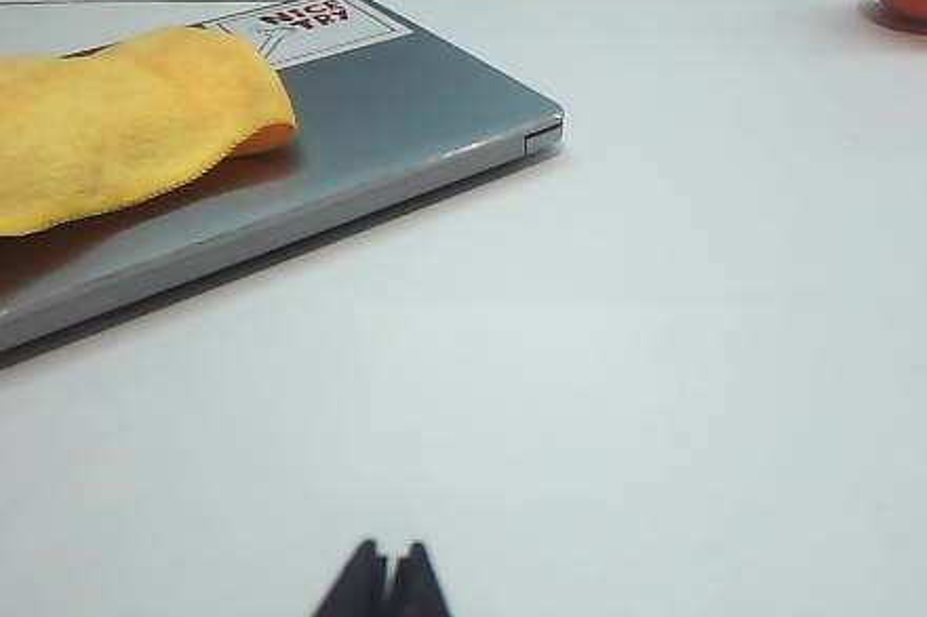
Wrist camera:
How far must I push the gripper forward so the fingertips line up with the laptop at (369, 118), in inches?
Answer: 13.2 in.
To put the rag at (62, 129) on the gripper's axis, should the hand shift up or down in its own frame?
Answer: Down.
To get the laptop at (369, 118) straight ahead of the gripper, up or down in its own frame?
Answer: Down.
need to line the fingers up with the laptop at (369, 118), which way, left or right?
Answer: Left.
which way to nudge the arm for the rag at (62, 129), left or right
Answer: Left.
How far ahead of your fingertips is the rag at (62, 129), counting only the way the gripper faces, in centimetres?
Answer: 26.6 cm.
